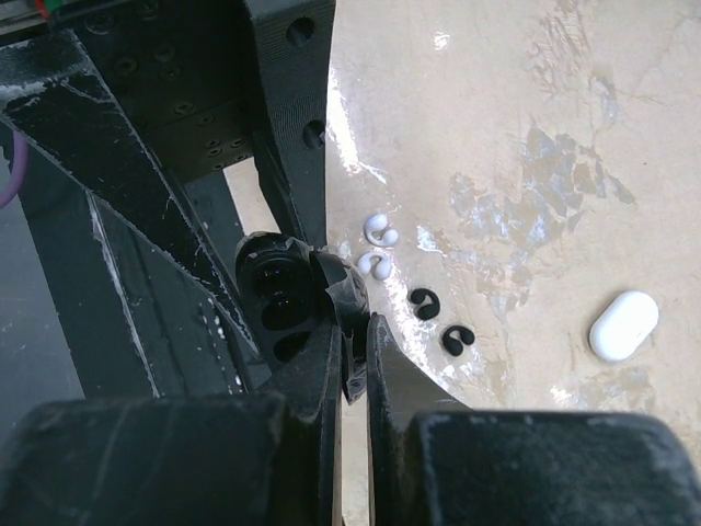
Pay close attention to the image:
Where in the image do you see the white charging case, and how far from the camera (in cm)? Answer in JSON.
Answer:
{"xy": [622, 327], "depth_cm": 35.8}

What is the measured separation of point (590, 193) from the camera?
1.250 ft

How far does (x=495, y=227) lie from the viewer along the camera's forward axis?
0.370m

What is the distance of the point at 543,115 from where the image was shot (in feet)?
1.241

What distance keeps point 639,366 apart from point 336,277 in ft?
1.217

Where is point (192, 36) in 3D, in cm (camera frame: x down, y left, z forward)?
(-5.8, 4.2, 10.6)

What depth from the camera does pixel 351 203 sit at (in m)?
0.356

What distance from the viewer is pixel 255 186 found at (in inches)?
13.69

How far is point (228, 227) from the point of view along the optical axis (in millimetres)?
346

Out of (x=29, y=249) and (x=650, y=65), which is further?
(x=650, y=65)

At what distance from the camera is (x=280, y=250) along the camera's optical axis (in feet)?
0.442

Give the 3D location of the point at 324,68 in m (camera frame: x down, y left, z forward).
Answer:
(-0.054, 0.009, 0.115)

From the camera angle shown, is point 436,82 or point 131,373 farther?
point 436,82

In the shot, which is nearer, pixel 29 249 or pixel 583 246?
pixel 29 249

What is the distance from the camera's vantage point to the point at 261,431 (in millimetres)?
33

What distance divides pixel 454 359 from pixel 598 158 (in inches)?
8.77

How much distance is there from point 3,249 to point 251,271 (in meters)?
0.297

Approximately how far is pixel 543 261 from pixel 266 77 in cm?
32.6
